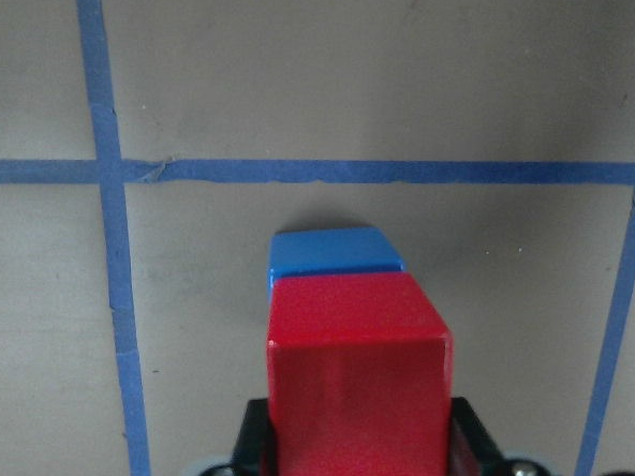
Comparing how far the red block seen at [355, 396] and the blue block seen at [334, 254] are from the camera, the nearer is the red block.
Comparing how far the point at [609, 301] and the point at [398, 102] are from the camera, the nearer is the point at [398, 102].
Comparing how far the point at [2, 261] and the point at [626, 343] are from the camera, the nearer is the point at [2, 261].
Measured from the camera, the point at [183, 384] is two hundred thirty-nine millimetres away.
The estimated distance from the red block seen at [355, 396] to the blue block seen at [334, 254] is sixty-seven millimetres.
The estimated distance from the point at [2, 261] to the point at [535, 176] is two hundred thirty-seven millimetres.
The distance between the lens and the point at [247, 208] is two hundred sixteen millimetres.
